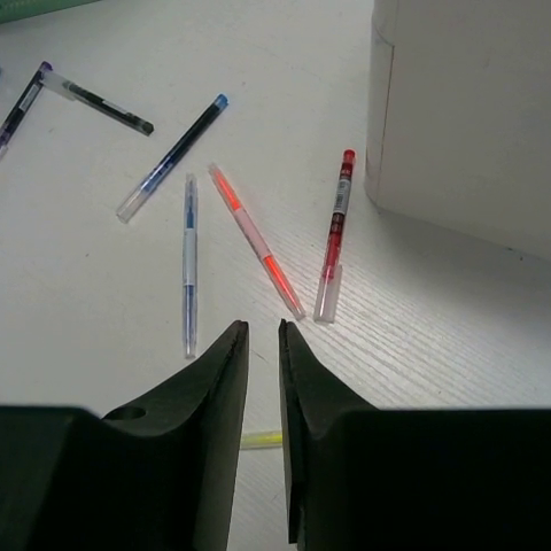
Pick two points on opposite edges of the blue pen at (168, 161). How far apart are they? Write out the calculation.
Actual span ≈ 14.3 cm
Opposite edges: (120, 218), (225, 97)
Span in the image = sqrt((225 - 120)^2 + (218 - 97)^2) = 160 px
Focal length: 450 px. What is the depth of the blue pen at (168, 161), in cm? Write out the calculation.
Distance from the camera = focal length * actual span / span in the image = 450 * 14.3 / 160 = 40.2 cm
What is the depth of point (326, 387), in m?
0.091
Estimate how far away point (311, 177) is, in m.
0.367
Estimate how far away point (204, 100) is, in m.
0.410
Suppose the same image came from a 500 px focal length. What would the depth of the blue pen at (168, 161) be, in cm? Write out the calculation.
Distance from the camera = focal length * actual span / span in the image = 500 * 14.3 / 160 = 44.7 cm
